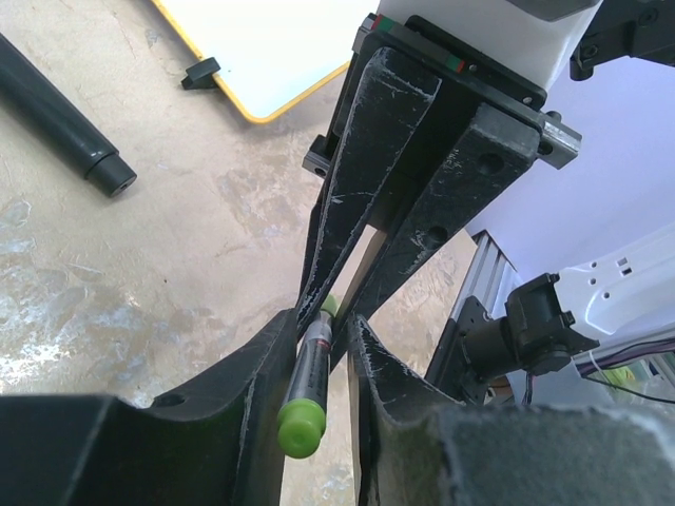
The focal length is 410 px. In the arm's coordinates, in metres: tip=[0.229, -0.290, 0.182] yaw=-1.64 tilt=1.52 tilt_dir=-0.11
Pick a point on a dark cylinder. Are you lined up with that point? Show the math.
Dark cylinder: pixel (26, 90)
Going straight down, the gripper lands at: (321, 324)
Gap right in the image: about -0.147 m
Gap up in the image: about 0.175 m
Image right, in the arm's axes = (cos(yaw), sin(yaw)) = (cos(-1.64), sin(-1.64)) = (-0.069, -0.998)
Image up, in the arm's axes = (-sin(yaw), cos(yaw)) = (0.998, -0.069)
Move = gap right * image right + gap up * image up = -0.147 * (-0.069, -0.998) + 0.175 * (0.998, -0.069) = (0.185, 0.135) m
New position = tip + move = (0.229, -0.290) + (0.185, 0.135) = (0.414, -0.155) m
Distance to move = sqrt(0.185^2 + 0.135^2) = 0.229 m
Lined up (within 0.02 m)? 0.229 >= 0.02, so no
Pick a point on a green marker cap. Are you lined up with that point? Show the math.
Green marker cap: pixel (301, 419)
Going straight down, the gripper lands at: (321, 324)
Gap right in the image: about -0.029 m
Gap up in the image: about -0.046 m
Image right, in the arm's axes = (cos(yaw), sin(yaw)) = (cos(-1.64), sin(-1.64)) = (-0.069, -0.998)
Image up, in the arm's axes = (-sin(yaw), cos(yaw)) = (0.998, -0.069)
Move = gap right * image right + gap up * image up = -0.029 * (-0.069, -0.998) + (-0.046) * (0.998, -0.069) = (-0.044, 0.032) m
New position = tip + move = (0.229, -0.290) + (-0.044, 0.032) = (0.185, -0.258) m
Distance to move = sqrt((-0.044)^2 + 0.032^2) = 0.054 m
Lined up (within 0.02 m)? 0.054 >= 0.02, so no
